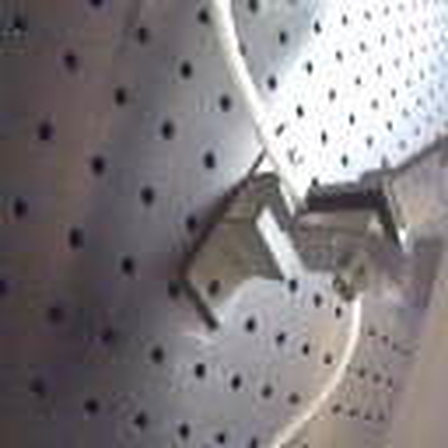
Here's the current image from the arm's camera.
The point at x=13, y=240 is 0.0 inches above the table.
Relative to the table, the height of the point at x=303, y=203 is 2.2 inches.
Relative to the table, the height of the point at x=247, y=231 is 0.7 inches.
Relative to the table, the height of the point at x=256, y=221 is 1.1 inches.
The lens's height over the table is 5.9 inches.
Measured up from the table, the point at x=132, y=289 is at 0.0 inches.
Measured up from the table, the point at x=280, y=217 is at 0.7 inches.
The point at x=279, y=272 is 1.0 inches above the table.
